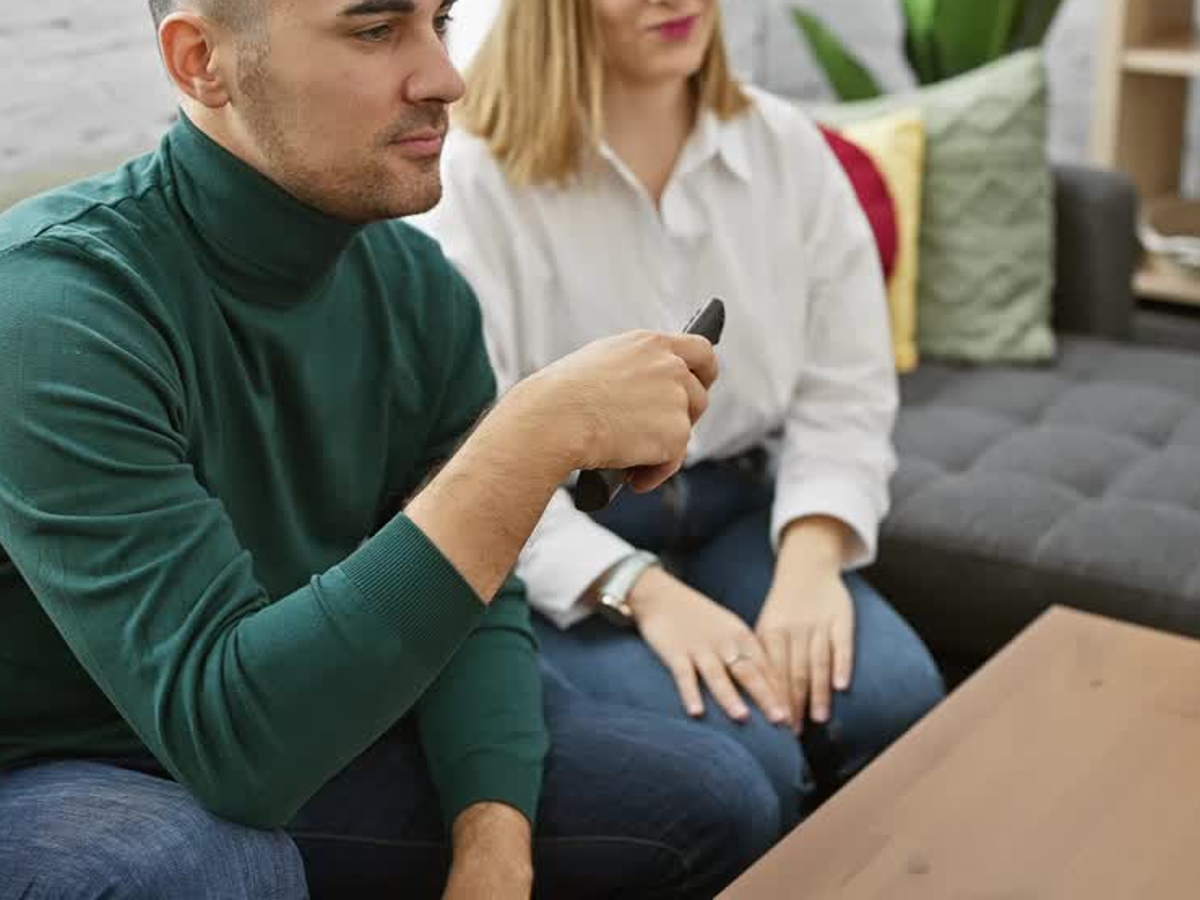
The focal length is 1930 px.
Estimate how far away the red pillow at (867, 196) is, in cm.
270.3
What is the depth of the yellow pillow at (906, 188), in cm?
279.9
